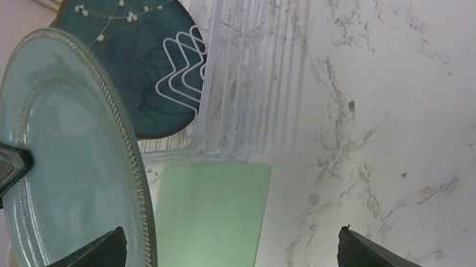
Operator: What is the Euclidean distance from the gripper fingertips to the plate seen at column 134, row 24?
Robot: 443 millimetres.
